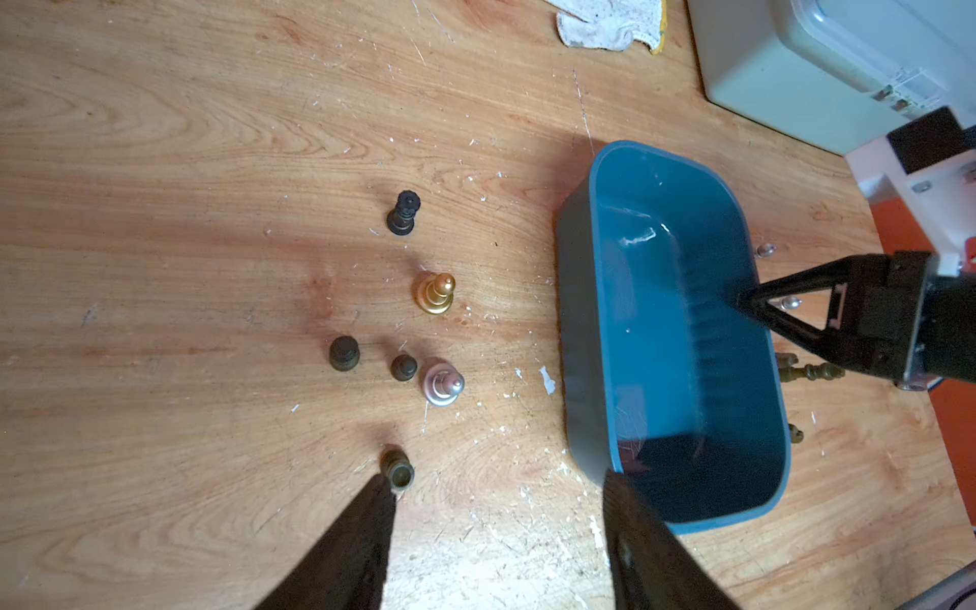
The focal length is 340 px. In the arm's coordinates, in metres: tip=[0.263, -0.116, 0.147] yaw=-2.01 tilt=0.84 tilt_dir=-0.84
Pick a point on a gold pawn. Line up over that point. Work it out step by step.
Gold pawn: pixel (435, 291)
Spot straight below the gripper: (410, 441)
Offset right in the picture ≈ 0.007 m
Offset up in the picture ≈ 0.086 m
Picture right, in the arm's axes = (cos(yaw), sin(yaw)) = (cos(-2.01), sin(-2.01)) = (-0.425, -0.905)
Picture up, in the arm's axes = (-sin(yaw), cos(yaw)) = (0.905, -0.425)
Move = offset right × picture right + offset up × picture up = 0.007 × (-0.425, -0.905) + 0.086 × (0.905, -0.425) = (0.075, -0.043) m
Goal = tip + move = (0.263, -0.116) + (0.075, -0.043) = (0.338, -0.159) m
Length of the move = √(0.075² + (-0.043)²) = 0.086 m
Lined up before moving (within 0.02 m)? 0.086 ≥ 0.02, so no
